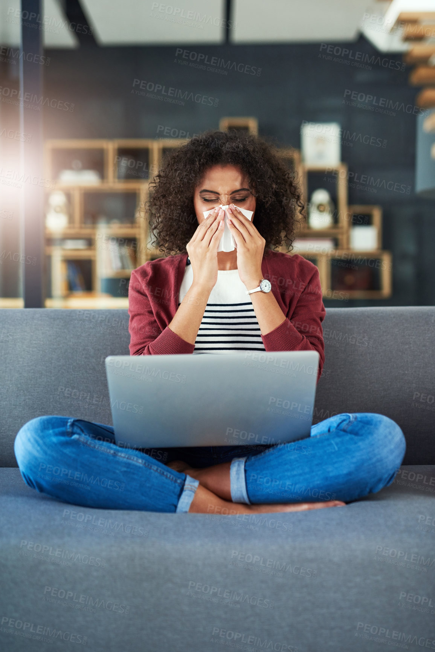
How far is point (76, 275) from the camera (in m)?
4.918
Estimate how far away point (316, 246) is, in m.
4.750
